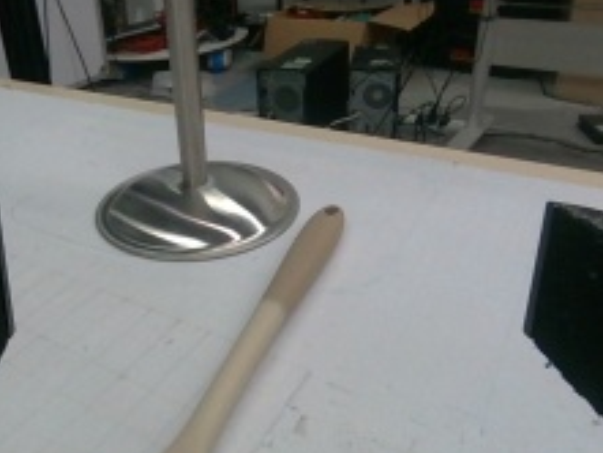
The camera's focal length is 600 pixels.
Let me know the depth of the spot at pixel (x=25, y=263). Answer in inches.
The range from the camera to the spot at pixel (x=25, y=263) is 14.3 inches.
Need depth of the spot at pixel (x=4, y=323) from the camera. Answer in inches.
In this image, the depth of the spot at pixel (x=4, y=323) is roughly 3.5 inches.
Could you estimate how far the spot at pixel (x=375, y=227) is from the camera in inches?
In camera coordinates, the spot at pixel (x=375, y=227) has a depth of 15.9 inches.
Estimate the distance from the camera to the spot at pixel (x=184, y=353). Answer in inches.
The z-distance from the camera to the spot at pixel (x=184, y=353) is 11.6 inches.
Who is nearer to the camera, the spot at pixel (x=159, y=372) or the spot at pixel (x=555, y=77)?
For the spot at pixel (x=159, y=372) versus the spot at pixel (x=555, y=77), closer to the camera is the spot at pixel (x=159, y=372).
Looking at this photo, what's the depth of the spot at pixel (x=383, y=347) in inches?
Measured from the camera, the spot at pixel (x=383, y=347) is 11.9 inches away.
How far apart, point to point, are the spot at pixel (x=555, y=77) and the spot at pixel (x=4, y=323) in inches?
The spot at pixel (x=555, y=77) and the spot at pixel (x=4, y=323) are 114.0 inches apart.
